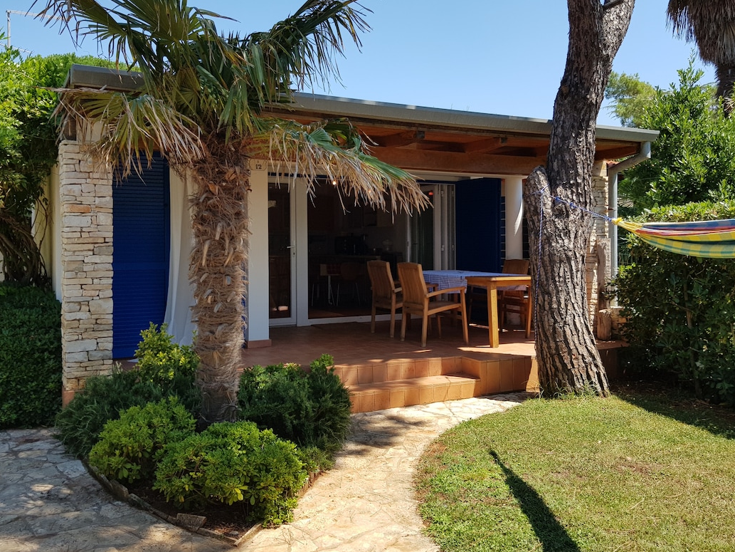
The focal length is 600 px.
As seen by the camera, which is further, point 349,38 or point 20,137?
point 20,137

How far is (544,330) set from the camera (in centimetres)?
590

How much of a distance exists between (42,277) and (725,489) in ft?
26.1

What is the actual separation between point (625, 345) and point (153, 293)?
546cm

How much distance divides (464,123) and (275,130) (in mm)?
2960

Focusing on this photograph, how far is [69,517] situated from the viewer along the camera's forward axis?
3.42 m

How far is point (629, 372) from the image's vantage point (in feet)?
22.9

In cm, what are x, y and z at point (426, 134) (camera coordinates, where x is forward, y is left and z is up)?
(659, -65, 156)

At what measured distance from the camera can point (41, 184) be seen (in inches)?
288

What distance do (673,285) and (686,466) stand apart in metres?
2.41

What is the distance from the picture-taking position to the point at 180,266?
6.42 meters

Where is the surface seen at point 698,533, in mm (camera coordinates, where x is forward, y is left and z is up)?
(3121, -1688, -1310)

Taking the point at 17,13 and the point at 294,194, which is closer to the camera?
the point at 294,194

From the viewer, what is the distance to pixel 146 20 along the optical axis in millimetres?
3647

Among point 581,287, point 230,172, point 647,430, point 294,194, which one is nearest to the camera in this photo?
point 230,172

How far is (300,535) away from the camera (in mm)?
3259

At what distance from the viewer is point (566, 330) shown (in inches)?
230

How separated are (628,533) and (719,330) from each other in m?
3.16

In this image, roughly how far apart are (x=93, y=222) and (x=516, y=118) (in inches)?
175

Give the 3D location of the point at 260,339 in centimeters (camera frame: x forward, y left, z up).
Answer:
(698, 126, -74)

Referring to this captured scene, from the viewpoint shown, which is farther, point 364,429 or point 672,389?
point 672,389

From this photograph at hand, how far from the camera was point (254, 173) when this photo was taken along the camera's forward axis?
7.00 m

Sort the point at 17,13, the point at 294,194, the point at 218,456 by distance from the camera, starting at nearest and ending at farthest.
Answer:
1. the point at 218,456
2. the point at 294,194
3. the point at 17,13
